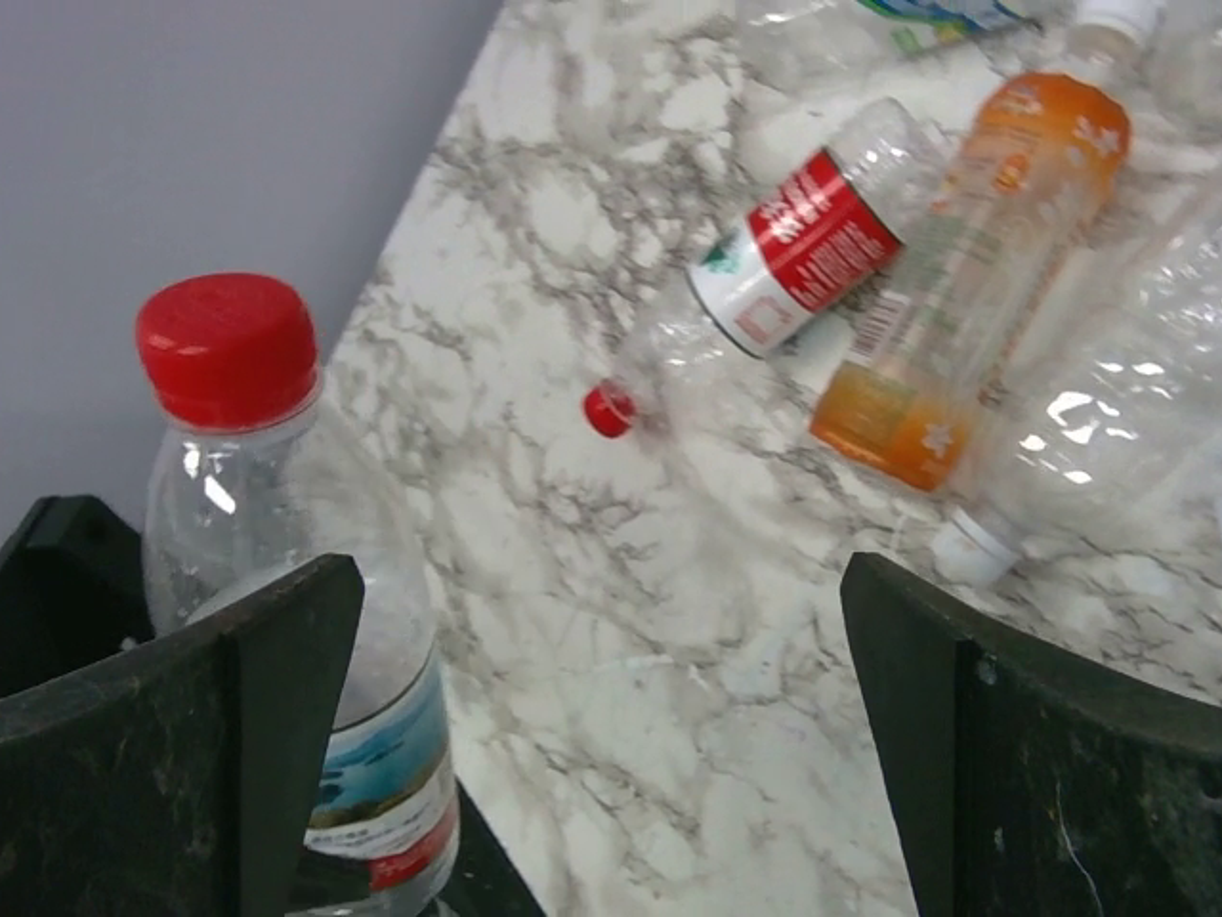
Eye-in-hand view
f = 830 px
Prompt: Which way do you tap the red label at x=827, y=243, right or left in this view, to close the gap between it and the orange bottle at x=1041, y=153?
Response: right

Prompt: Suppose the image were accidentally flipped horizontally. Would the red label at x=827, y=243 then show up to the right or left of the orange bottle at x=1041, y=153?
Response: right

